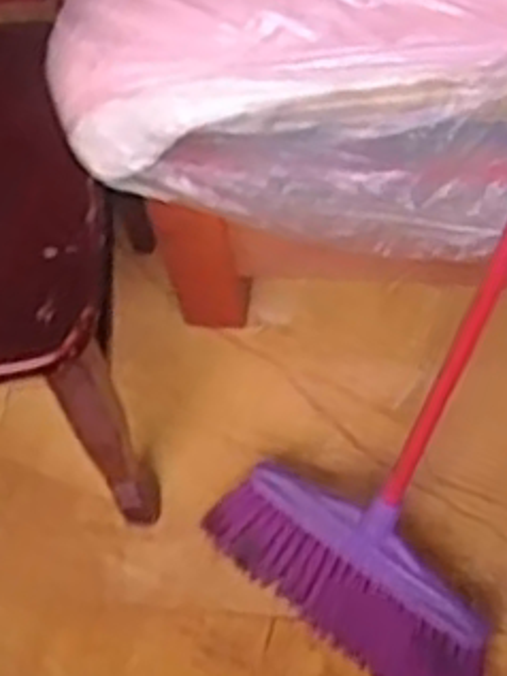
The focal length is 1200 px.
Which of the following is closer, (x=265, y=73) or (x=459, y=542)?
(x=265, y=73)

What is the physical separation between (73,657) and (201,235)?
1.511 feet

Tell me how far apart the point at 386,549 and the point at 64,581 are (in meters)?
0.363

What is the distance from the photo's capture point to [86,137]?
41.55 inches

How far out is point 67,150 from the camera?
1.075 metres

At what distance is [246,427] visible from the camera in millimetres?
1377

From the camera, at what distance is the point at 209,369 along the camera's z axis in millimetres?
1403

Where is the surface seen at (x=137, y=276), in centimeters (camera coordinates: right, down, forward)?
(-13.6, -7.4, 142.4)

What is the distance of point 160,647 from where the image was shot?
4.238 feet

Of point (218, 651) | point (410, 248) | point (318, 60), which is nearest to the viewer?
point (318, 60)

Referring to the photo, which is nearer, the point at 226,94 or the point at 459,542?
the point at 226,94

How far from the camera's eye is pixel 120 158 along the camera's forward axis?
1.047 metres

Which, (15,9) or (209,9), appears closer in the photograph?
(209,9)

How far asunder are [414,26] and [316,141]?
12.7cm

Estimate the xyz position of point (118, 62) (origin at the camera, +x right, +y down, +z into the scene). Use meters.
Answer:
(-0.115, -0.233, 1.010)

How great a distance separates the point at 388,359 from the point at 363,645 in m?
0.337

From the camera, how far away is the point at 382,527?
1.179m

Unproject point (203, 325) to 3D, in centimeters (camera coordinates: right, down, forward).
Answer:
(-5.8, -1.6, 141.7)

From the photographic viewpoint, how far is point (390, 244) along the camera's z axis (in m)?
1.073

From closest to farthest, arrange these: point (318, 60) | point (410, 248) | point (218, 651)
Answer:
point (318, 60), point (410, 248), point (218, 651)

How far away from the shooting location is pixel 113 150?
1044 mm

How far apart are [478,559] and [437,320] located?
0.923ft

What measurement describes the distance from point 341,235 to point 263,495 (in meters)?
0.316
